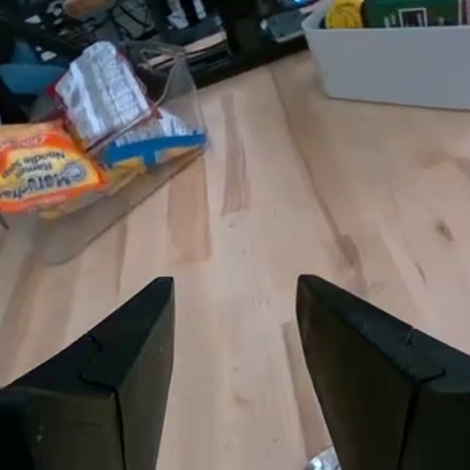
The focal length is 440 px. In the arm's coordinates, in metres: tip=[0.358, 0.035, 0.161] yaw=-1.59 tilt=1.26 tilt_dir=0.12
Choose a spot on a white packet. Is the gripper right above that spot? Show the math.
White packet: pixel (102, 85)
Spot straight below the gripper: below the picture
Offset right in the picture ≈ -0.151 m
Offset up in the picture ≈ 0.379 m
Picture right, in the arm's axes = (cos(yaw), sin(yaw)) = (cos(-1.59), sin(-1.59)) = (-0.019, -1.000)
Picture up, in the arm's axes = (-sin(yaw), cos(yaw)) = (1.000, -0.019)
Move = offset right * picture right + offset up * picture up = -0.151 * (-0.019, -1.000) + 0.379 * (1.000, -0.019) = (0.382, 0.144) m
Target = tip + move = (0.358, 0.035) + (0.382, 0.144) = (0.740, 0.179) m
Distance to move = sqrt(0.382^2 + 0.144^2) = 0.408 m
Lined up (within 0.02 m)? 0.408 >= 0.02, so no
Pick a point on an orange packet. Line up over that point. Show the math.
Orange packet: pixel (28, 167)
Spot straight below the gripper: below the picture
Offset right in the picture ≈ -0.220 m
Offset up in the picture ≈ 0.281 m
Picture right, in the arm's axes = (cos(yaw), sin(yaw)) = (cos(-1.59), sin(-1.59)) = (-0.019, -1.000)
Picture up, in the arm's axes = (-sin(yaw), cos(yaw)) = (1.000, -0.019)
Move = offset right * picture right + offset up * picture up = -0.220 * (-0.019, -1.000) + 0.281 * (1.000, -0.019) = (0.285, 0.215) m
Target = tip + move = (0.358, 0.035) + (0.285, 0.215) = (0.643, 0.250) m
Distance to move = sqrt(0.285^2 + 0.215^2) = 0.357 m
Lined up already (within 0.02 m)? 0.357 >= 0.02, so no
